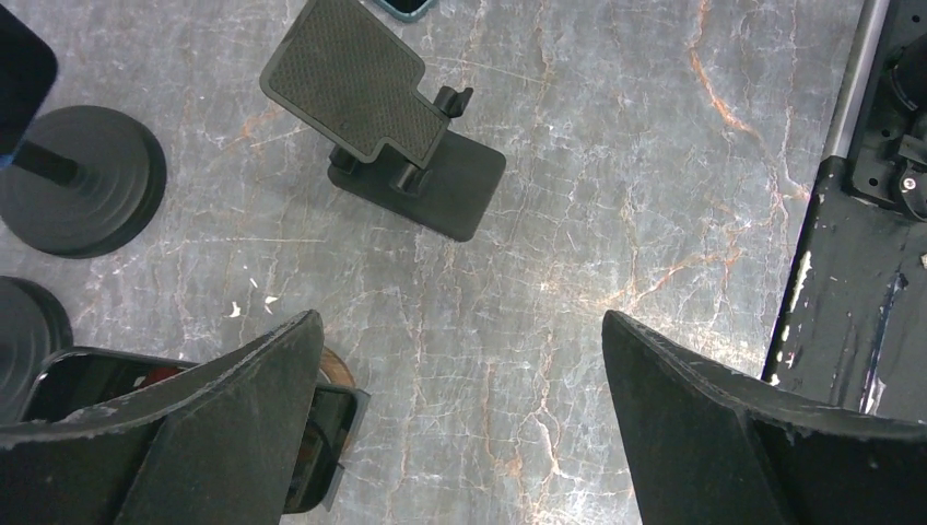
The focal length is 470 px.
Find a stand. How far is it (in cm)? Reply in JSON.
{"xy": [85, 177], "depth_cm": 32.6}
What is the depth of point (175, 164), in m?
0.346
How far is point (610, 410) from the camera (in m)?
0.312
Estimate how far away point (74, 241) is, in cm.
32.0
